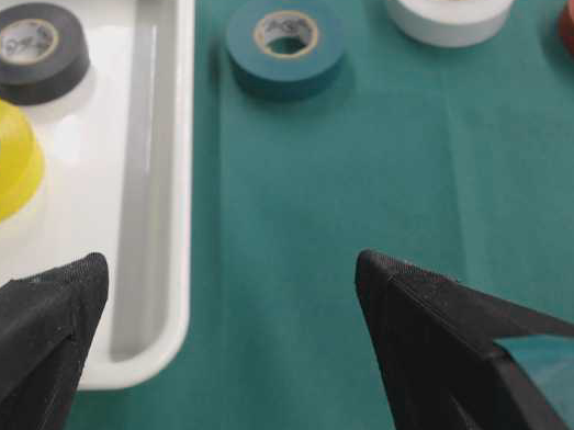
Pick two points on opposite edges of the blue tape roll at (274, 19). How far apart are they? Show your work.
Physical size ≈ 6.7 cm
Opposite edges: (229, 53), (344, 40)
Size in the image = √((344 - 229)² + (53 - 40)²) = 116 px
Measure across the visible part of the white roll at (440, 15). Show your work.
Physical size ≈ 6.9 cm
Opposite edges: (390, 15), (508, 15)
Size in the image = 508 - 390 = 118 px
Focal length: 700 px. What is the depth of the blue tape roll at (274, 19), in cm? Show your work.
Depth = focal length · physical size / size in the image = 700 · 6.7 / 116 = 40.4 cm
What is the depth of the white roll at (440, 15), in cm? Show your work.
Depth = focal length · physical size / size in the image = 700 · 6.9 / 118 = 40.9 cm
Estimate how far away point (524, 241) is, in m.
0.36
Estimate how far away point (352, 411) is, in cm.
32.0
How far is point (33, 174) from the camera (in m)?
0.38
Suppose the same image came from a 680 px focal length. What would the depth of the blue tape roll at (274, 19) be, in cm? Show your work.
Depth = focal length · physical size / size in the image = 680 · 6.7 / 116 = 39.3 cm
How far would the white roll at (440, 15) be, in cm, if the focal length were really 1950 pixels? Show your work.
Depth = focal length · physical size / size in the image = 1950 · 6.9 / 118 = 114.0 cm
